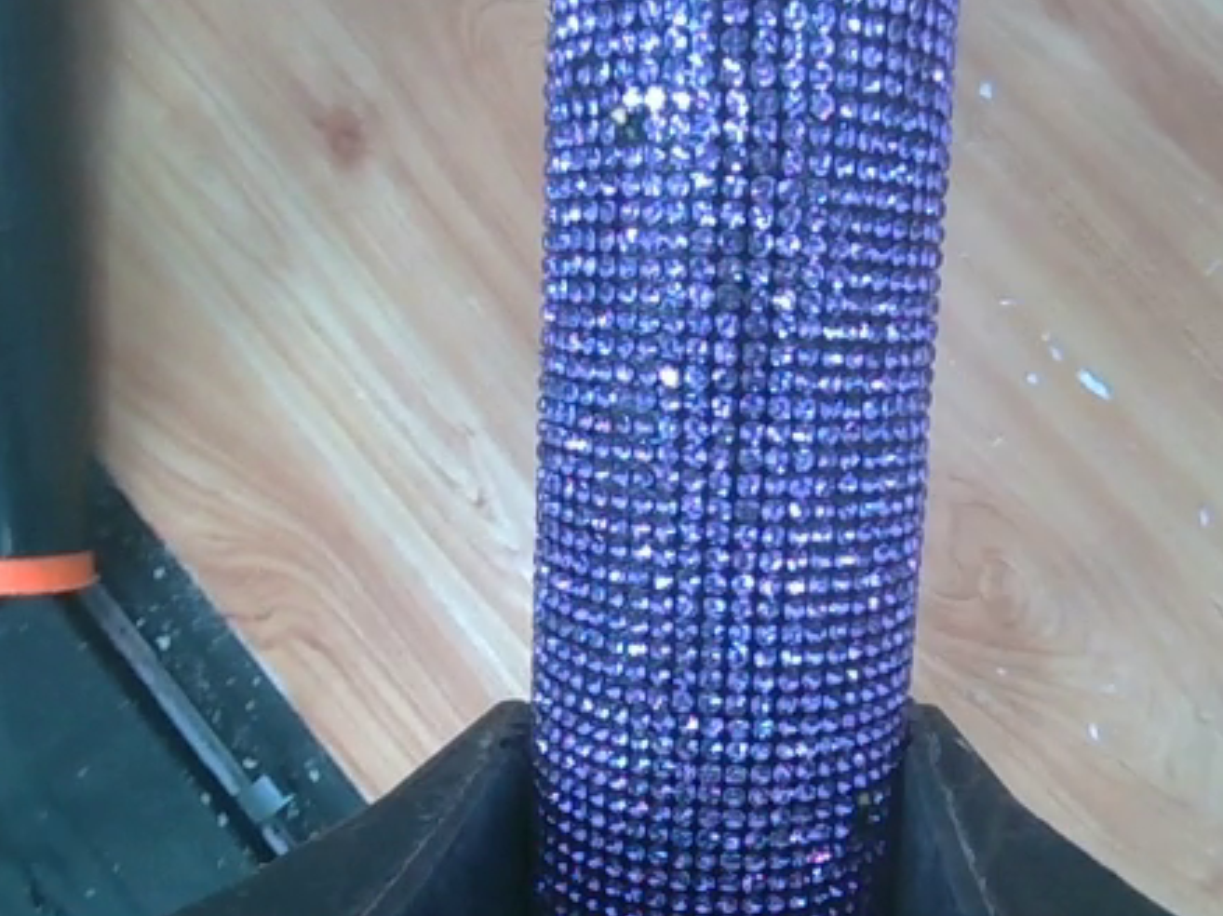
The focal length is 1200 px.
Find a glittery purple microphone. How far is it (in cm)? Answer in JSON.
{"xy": [752, 37], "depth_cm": 9.6}
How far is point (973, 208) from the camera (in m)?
0.272
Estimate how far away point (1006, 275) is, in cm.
27.1
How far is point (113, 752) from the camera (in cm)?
34.0
